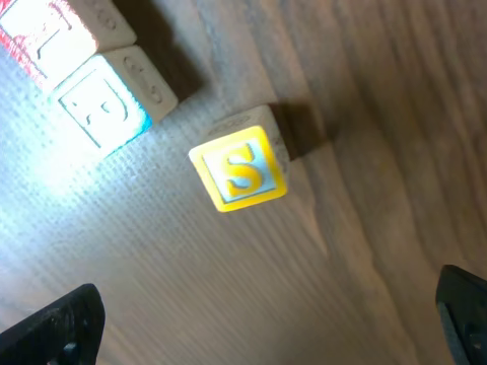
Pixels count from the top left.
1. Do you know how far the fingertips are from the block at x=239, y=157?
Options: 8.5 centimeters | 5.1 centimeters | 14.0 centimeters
5.1 centimeters
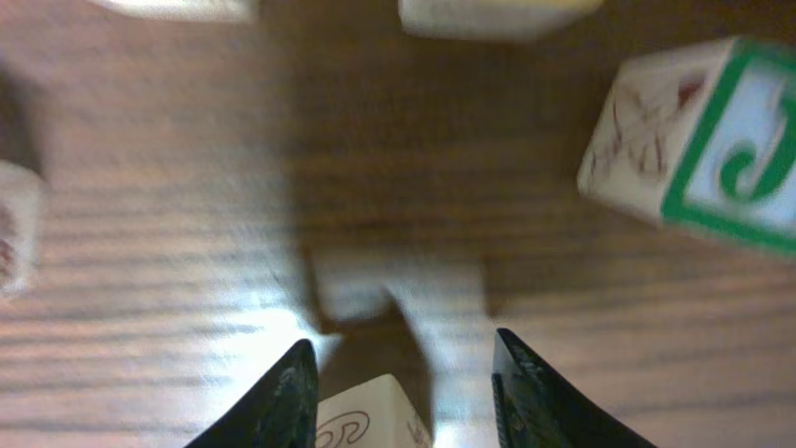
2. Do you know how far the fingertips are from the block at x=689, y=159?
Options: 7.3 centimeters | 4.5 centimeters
7.3 centimeters
